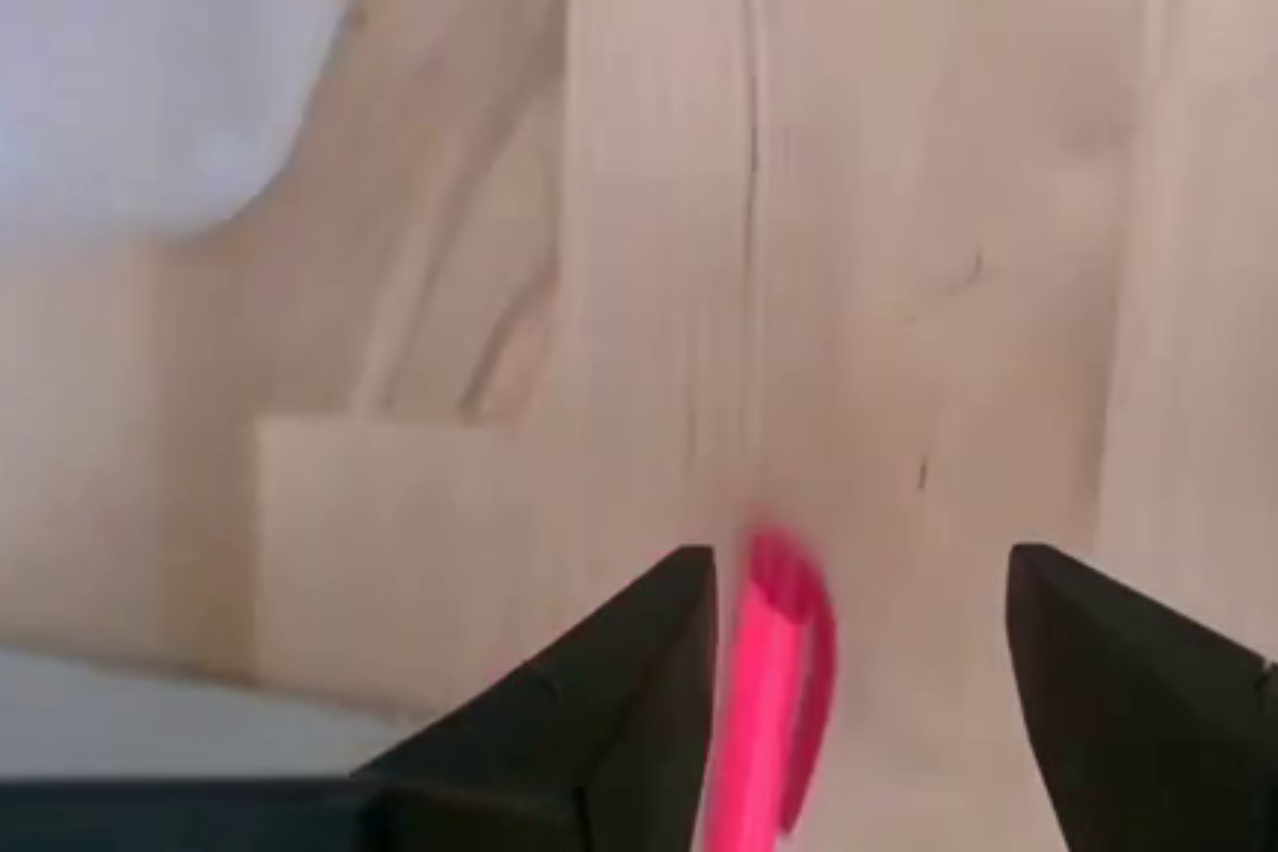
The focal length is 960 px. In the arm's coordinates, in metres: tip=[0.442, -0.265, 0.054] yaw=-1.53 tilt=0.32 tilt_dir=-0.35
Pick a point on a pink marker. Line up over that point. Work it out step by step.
Pink marker: pixel (770, 687)
Where the gripper would land: (804, 525)
Offset right in the image ≈ -0.006 m
Offset up in the image ≈ -0.027 m
Image right, in the arm's axes = (cos(yaw), sin(yaw)) = (cos(-1.53), sin(-1.53)) = (0.041, -0.999)
Image up, in the arm's axes = (-sin(yaw), cos(yaw)) = (0.999, 0.041)
Move = offset right × image right + offset up × image up = -0.006 × (0.041, -0.999) + (-0.027) × (0.999, 0.041) = (-0.027, 0.005) m
Target = tip + move = (0.442, -0.265) + (-0.027, 0.005) = (0.415, -0.260) m
Distance to move = √((-0.027)² + 0.005²) = 0.027 m
Lined up before moving (within 0.02 m)? 0.027 ≥ 0.02, so no
